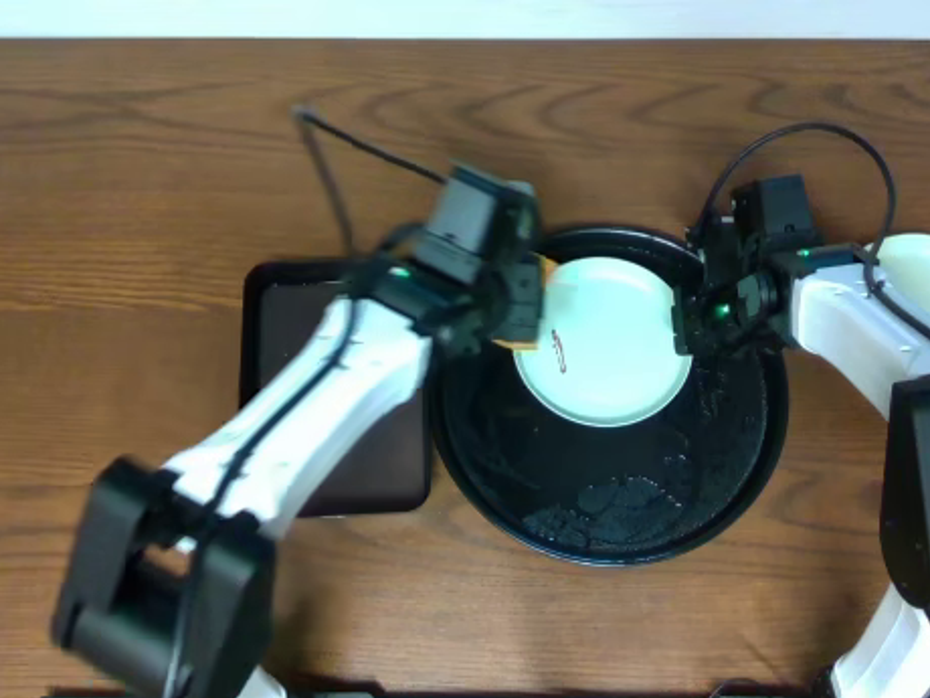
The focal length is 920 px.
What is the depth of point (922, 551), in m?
0.488
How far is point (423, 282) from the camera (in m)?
0.596
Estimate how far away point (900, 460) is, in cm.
50.0
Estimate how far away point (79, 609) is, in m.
0.459
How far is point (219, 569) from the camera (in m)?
0.424
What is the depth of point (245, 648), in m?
0.471
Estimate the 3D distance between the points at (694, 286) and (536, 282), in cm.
19.0
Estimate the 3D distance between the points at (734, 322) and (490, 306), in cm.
24.2
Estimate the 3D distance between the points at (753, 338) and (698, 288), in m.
0.073
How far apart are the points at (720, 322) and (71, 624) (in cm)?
58.2
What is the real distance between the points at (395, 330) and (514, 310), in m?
0.208
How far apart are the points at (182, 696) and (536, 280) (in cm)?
41.7
